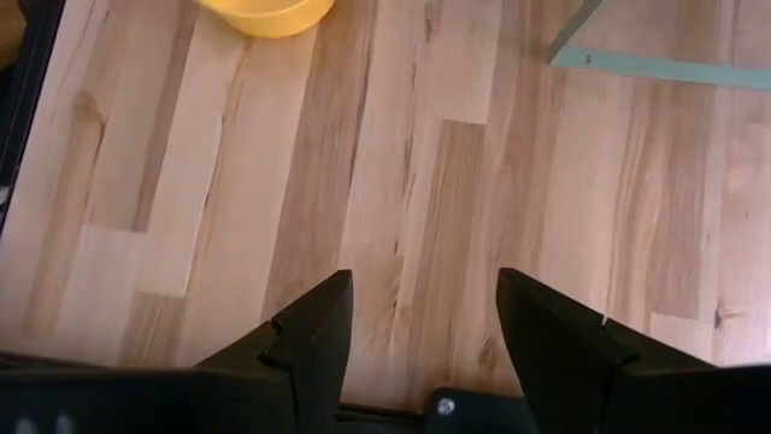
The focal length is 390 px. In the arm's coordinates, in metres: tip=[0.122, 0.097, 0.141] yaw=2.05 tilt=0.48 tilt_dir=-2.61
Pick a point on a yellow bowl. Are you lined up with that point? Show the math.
Yellow bowl: pixel (269, 18)
Spot straight below the gripper: (413, 273)
Gap right in the image: about -0.091 m
Gap up in the image: about 0.158 m
Image right, in the arm's axes = (cos(yaw), sin(yaw)) = (cos(2.05), sin(2.05)) = (-0.461, 0.887)
Image up, in the arm's axes = (-sin(yaw), cos(yaw)) = (-0.887, -0.461)
Move = gap right * image right + gap up * image up = -0.091 * (-0.461, 0.887) + 0.158 * (-0.887, -0.461) = (-0.098, -0.154) m
New position = tip + move = (0.122, 0.097) + (-0.098, -0.154) = (0.024, -0.057) m
Distance to move = sqrt((-0.098)^2 + (-0.154)^2) = 0.183 m
Lined up (within 0.02 m)? 0.183 >= 0.02, so no
